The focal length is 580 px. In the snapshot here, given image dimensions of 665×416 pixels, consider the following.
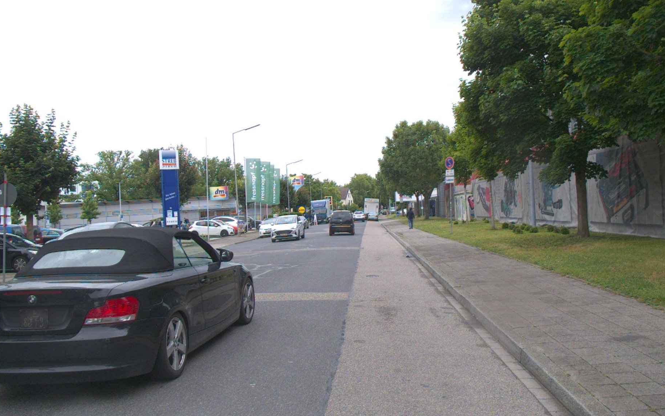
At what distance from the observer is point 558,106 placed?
16419 mm

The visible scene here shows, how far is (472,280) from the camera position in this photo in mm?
11545

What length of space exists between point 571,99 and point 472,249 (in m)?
9.06

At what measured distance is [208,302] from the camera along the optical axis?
6.29 m

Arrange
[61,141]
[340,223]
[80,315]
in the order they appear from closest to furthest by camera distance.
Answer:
[80,315] → [61,141] → [340,223]

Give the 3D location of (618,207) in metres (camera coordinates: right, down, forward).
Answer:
(10.32, -0.02, 20.99)

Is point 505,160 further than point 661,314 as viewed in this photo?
Yes

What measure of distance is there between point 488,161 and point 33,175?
18.7m

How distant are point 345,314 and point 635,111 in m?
6.21

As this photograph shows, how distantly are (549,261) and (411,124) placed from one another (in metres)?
51.2

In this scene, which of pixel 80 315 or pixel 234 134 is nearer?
pixel 80 315

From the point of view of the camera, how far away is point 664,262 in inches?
432

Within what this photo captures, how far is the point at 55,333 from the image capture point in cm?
442

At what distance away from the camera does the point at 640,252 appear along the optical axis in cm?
1322

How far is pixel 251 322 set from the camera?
8.08m

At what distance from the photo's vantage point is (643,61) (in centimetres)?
993

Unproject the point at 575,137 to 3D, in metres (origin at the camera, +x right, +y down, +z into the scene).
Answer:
(6.68, -1.84, 16.01)

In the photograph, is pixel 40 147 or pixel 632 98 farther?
pixel 40 147

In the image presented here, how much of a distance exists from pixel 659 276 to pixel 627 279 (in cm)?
55

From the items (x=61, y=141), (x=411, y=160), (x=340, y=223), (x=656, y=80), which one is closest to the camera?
(x=656, y=80)

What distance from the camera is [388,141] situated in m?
63.6

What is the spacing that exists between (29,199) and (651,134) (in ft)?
76.6

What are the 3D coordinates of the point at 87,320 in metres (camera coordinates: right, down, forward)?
(-1.85, 0.81, 4.43)
